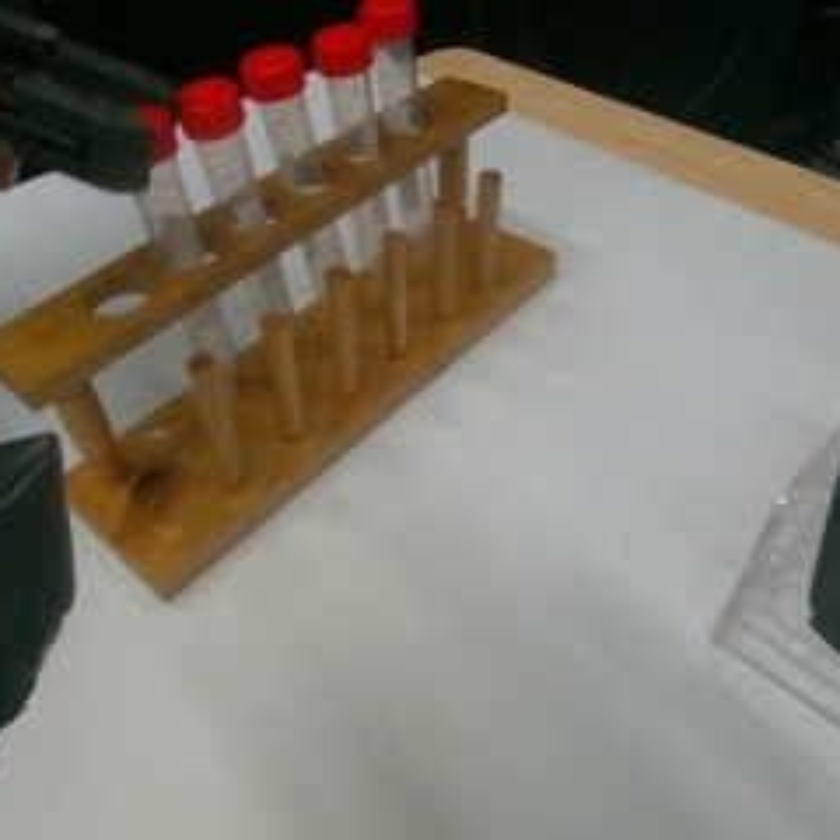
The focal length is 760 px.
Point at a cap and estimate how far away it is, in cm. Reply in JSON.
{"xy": [211, 113], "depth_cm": 23.5}
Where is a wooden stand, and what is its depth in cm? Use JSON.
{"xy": [176, 481], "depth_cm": 28.2}
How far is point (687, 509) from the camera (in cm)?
27.5
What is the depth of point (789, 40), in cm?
134.8
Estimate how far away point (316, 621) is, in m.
0.255
